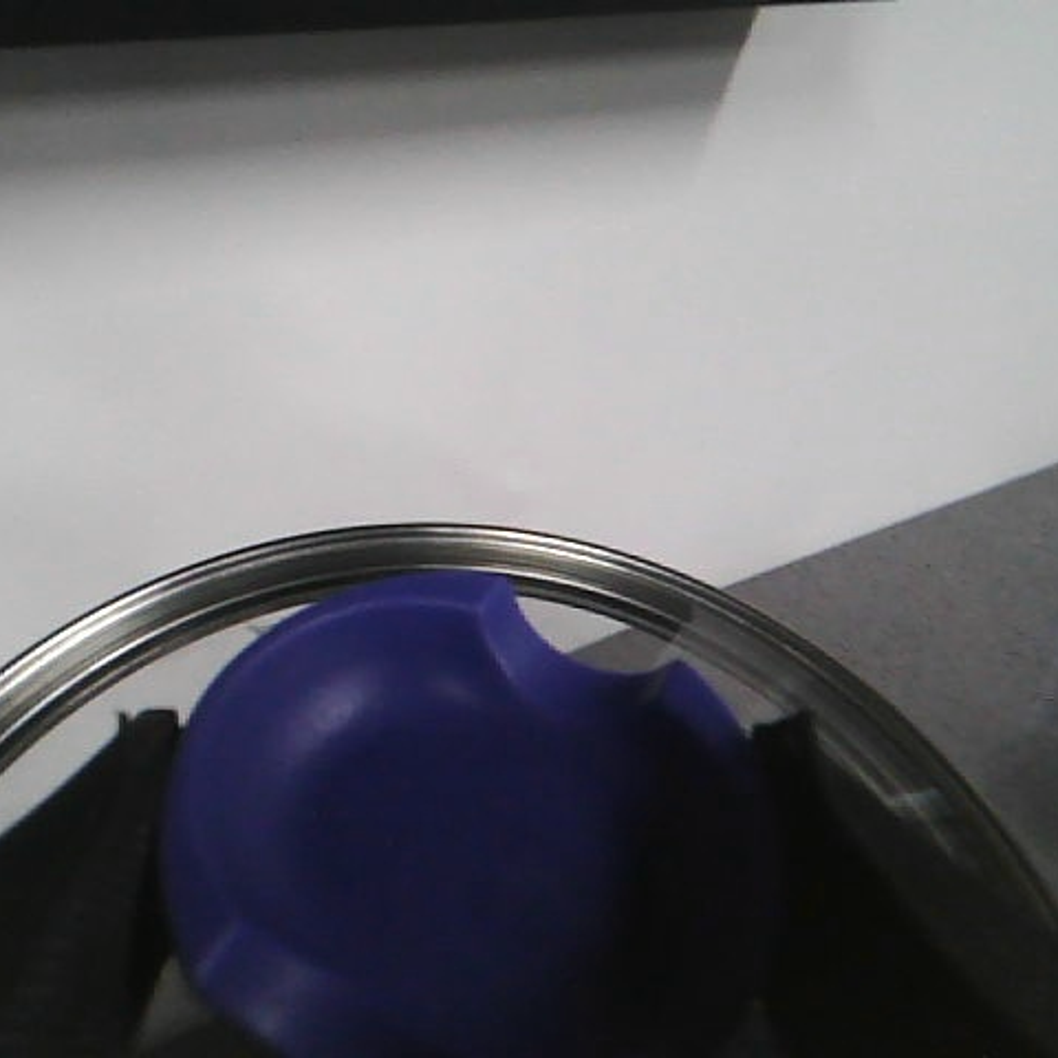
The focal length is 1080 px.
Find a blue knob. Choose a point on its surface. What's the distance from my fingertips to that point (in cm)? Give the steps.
Where the fingertips would meet: at (469, 794), depth ≈ 11.6 cm
Blue knob: at (455, 838), depth ≈ 10.8 cm
Ahead = object depth - fingertip depth = 10.8 - 11.6 = -0.8 cm
Right of the fingertips ≈ -0.1 cm
Down from the fingertips ≈ 0.2 cm
Distance = √(ahead² + right² + down²) = √((-0.8)² + (-0.1)² + 0.2²) = 0.8 cm
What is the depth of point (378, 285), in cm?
39.5
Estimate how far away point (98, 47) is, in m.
0.313
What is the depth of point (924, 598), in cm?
57.8
